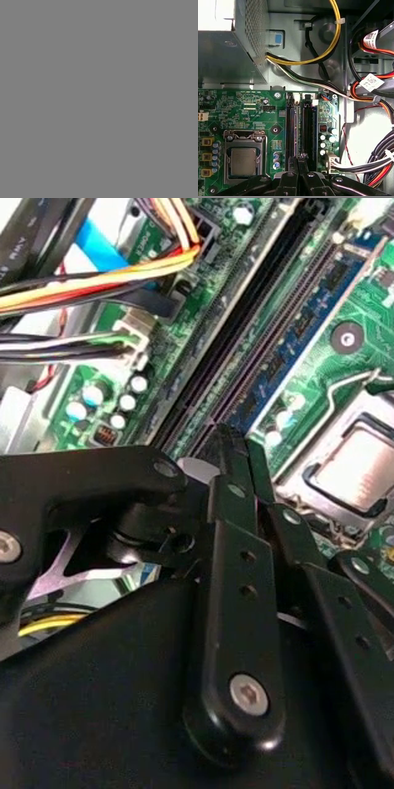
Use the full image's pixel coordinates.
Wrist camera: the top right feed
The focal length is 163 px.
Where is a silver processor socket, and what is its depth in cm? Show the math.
Pixel: (243, 156)
Edge pixels: (243, 176), (243, 148)
Size in pixels = 176 - 148 = 28 px
Real size ≈ 3.3 cm
Distance = focal length * real size / size in pixels = 163 * 3.3 / 28 = 19.2 cm
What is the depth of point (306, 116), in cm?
19.3
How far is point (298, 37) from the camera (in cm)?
22.1
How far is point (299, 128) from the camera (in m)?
0.20
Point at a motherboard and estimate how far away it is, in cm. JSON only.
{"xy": [250, 106], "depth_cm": 20.4}
